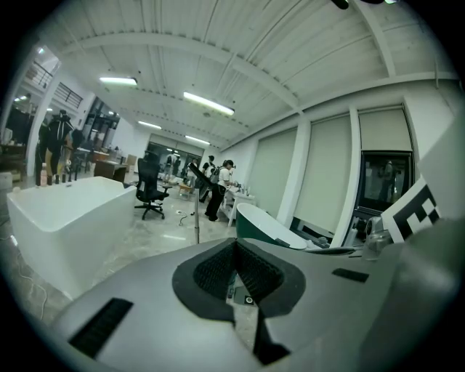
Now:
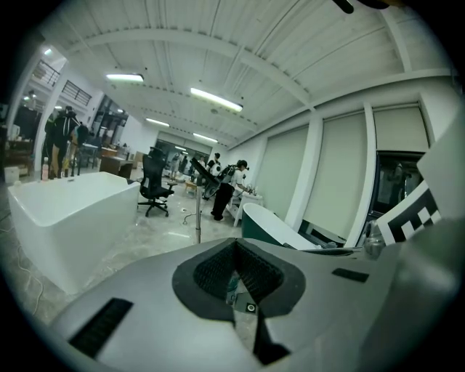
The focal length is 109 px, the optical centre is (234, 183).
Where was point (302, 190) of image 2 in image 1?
[292, 189]
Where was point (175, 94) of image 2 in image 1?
[168, 98]
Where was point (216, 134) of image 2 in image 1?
[209, 136]
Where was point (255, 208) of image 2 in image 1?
[249, 208]
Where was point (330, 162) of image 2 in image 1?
[318, 162]
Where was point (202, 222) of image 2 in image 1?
[199, 223]
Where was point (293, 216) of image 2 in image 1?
[284, 214]
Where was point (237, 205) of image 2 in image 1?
[230, 206]
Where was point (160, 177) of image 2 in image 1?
[155, 180]
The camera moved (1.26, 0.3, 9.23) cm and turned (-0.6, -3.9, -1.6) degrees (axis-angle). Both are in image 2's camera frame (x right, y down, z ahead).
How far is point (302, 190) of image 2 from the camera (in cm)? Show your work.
Same point in image 1: (292, 189)
Lens distortion: too large to triangulate
Depth ≈ 160.5 cm
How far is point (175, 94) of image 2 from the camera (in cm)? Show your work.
Same point in image 1: (168, 98)
Lens distortion: too large to triangulate
Depth ≈ 240.4 cm
